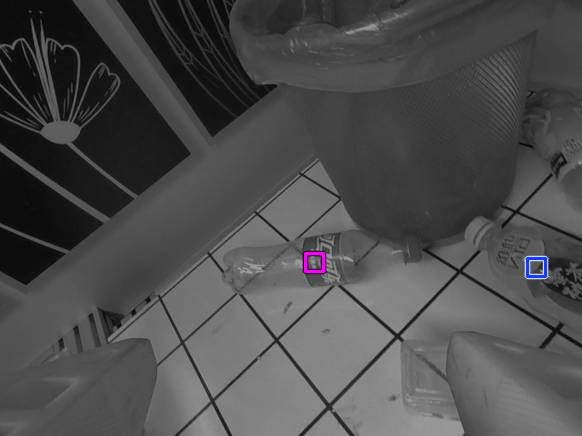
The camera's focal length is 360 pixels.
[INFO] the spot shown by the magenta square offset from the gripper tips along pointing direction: 10.9 in
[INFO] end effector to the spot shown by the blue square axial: 7.4 in
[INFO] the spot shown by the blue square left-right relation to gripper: Right
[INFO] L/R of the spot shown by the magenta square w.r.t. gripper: Right
